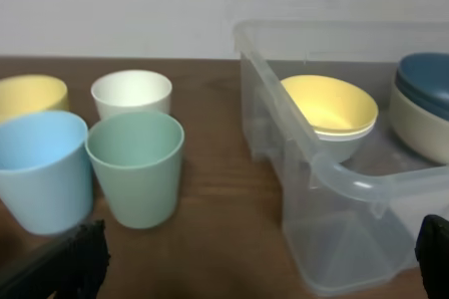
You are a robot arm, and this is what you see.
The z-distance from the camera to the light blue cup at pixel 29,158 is 283 millimeters.
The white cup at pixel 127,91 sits 359 millimeters from the camera.
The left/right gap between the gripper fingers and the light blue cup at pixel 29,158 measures 198 millimeters to the left.
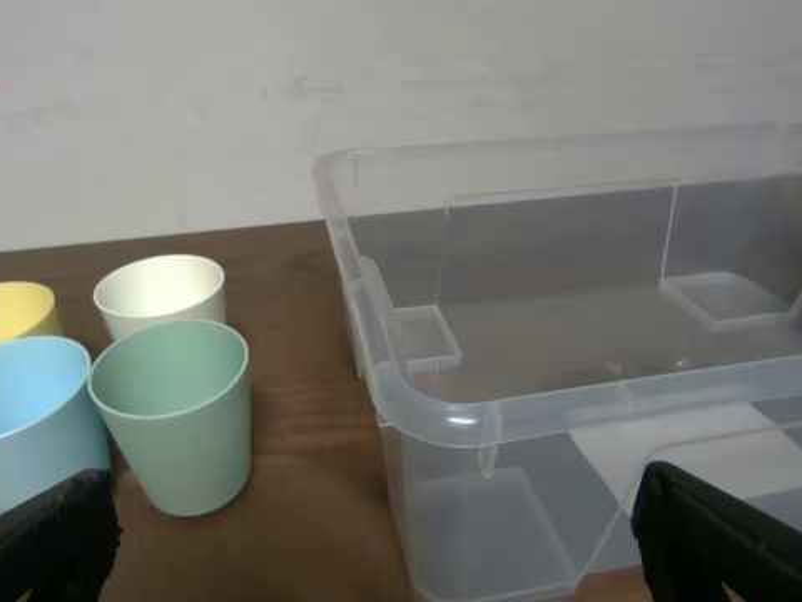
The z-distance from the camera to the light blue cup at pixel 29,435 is 236 millimeters.
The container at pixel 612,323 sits 425 millimeters from the camera.
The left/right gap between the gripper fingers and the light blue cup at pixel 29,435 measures 147 millimeters to the left.
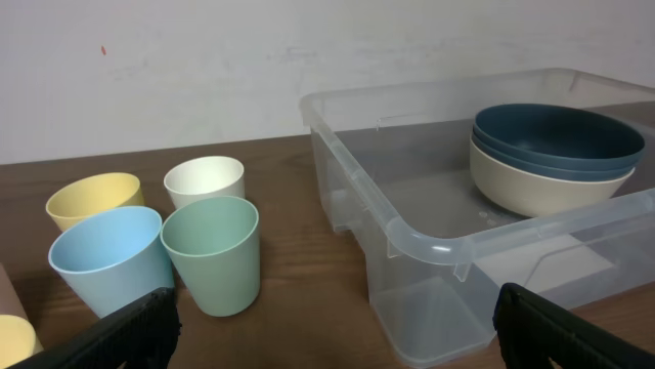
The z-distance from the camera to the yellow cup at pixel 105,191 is 336 millimeters.
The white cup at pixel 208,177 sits 365 millimeters from the camera.
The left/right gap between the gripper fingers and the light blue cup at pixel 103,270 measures 156 millimeters to the left.
